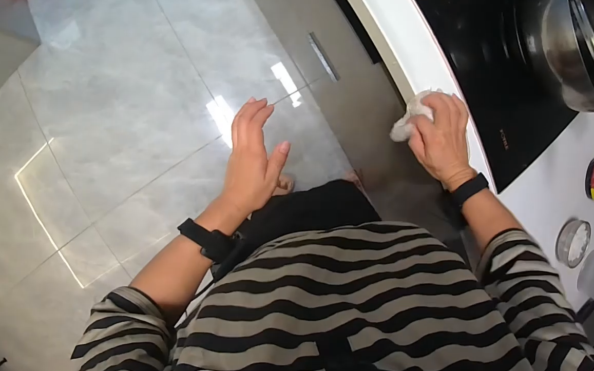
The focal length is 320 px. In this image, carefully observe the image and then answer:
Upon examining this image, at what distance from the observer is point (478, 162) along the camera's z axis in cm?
47.7

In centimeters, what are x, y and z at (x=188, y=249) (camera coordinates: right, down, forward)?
(-12.9, 7.7, 35.3)

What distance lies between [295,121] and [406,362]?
109.3cm

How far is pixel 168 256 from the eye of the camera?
1.131 ft

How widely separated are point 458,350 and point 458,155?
0.32 meters

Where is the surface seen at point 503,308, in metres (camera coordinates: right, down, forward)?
(0.199, 0.120, 0.241)

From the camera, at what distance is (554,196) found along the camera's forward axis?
1.760 feet

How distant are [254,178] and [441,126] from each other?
0.27 m

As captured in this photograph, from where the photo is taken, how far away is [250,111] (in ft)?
1.29

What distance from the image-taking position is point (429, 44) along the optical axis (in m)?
0.42

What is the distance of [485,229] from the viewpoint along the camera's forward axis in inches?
14.30

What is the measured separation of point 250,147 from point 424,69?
11.38 inches

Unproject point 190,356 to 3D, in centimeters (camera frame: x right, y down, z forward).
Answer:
(-7.2, 11.7, 18.4)

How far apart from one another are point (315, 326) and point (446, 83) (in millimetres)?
412

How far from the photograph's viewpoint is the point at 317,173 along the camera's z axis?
4.147ft

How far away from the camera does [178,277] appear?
33.0 cm

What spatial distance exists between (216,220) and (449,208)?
0.34m

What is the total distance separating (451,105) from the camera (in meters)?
0.40
